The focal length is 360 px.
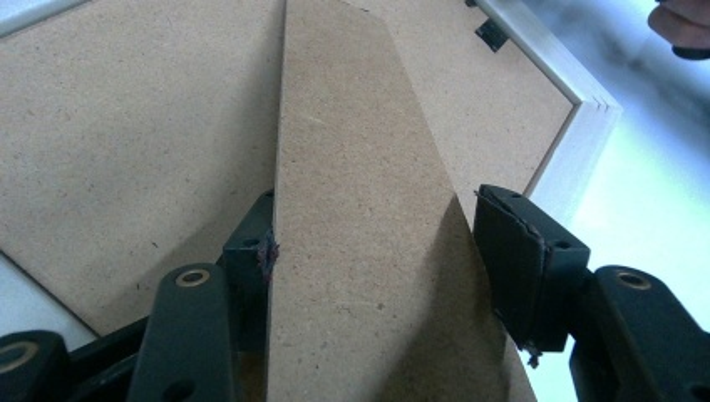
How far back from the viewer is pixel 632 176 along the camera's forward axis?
206 millimetres

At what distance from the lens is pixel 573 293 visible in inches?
2.80

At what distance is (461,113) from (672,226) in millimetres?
146

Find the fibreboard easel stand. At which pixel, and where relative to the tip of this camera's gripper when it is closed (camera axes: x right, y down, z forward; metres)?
(352,226), offset (-0.010, -0.002, -0.031)

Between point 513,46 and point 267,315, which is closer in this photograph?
point 267,315

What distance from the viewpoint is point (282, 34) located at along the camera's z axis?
0.14 metres

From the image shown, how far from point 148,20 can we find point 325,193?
0.10 metres

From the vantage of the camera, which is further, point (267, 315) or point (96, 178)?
point (96, 178)

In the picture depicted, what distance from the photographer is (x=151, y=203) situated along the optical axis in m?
0.11

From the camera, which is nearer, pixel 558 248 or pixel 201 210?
pixel 558 248

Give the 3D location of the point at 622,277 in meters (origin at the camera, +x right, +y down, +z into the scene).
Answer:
(0.050, 0.014, 0.068)

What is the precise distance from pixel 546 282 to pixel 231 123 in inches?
4.15

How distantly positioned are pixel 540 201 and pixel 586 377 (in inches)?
3.72

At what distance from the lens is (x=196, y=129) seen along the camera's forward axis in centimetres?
12.1

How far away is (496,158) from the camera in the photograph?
0.16 meters

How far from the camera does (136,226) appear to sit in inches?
4.12

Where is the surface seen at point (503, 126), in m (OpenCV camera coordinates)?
(0.068, -0.035, 0.167)

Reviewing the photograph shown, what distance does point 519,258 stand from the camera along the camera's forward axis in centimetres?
7.6
